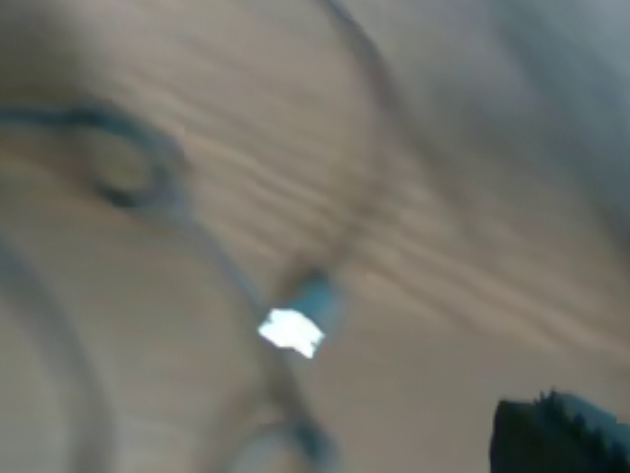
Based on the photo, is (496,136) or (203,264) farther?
(496,136)

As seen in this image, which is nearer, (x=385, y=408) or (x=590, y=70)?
(x=385, y=408)

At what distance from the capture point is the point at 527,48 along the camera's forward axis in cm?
51.6

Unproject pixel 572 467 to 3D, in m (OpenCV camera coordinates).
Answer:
(0.028, 0.026, 0.091)

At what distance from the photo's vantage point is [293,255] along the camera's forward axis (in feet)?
1.156

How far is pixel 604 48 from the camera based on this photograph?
1.891 feet

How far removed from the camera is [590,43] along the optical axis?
56.6 centimetres

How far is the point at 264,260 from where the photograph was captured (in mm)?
341

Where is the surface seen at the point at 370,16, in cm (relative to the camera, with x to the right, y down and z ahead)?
(3.1, -12.8, 42.8)

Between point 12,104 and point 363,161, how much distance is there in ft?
0.614

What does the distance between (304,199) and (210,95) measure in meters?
0.069

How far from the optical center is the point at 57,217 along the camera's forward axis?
283 mm

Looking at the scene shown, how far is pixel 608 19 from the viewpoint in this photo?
0.593 meters

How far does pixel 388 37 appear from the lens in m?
0.433

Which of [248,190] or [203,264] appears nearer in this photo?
[203,264]

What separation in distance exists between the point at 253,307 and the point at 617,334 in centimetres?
26.7

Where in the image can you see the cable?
[151, 174]

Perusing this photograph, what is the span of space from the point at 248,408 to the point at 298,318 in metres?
0.049
